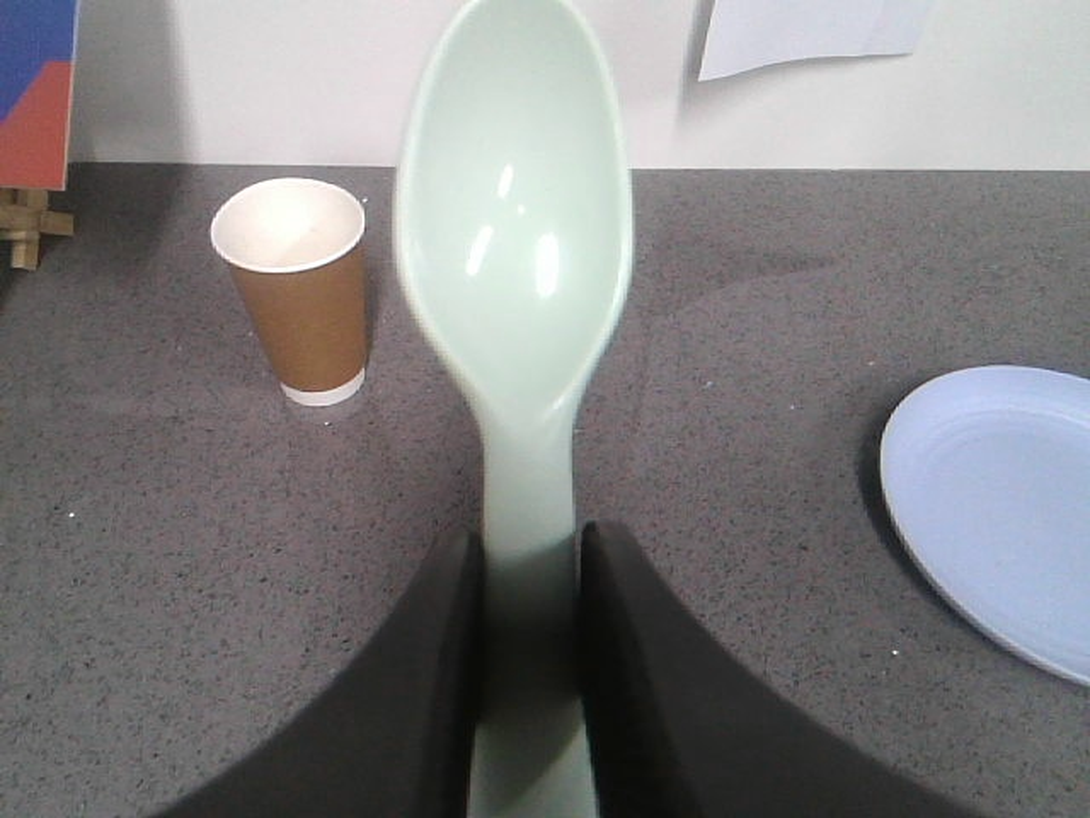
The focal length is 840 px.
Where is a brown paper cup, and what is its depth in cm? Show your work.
Location: (285, 234)
Opposite edges: (286, 179), (292, 397)
Apparent size = sqrt((292 - 286)^2 + (397 - 179)^2) = 218 px
Physical size ≈ 14.1 cm
Distance from the camera = focal length * physical size / apparent size = 840 * 14.1 / 218 = 54.3 cm
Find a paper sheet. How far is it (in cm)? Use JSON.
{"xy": [751, 33], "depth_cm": 64.1}
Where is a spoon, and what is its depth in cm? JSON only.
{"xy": [513, 203], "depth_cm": 14.6}
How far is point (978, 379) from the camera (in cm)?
55.9
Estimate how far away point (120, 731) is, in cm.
41.7
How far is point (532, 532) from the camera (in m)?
0.122
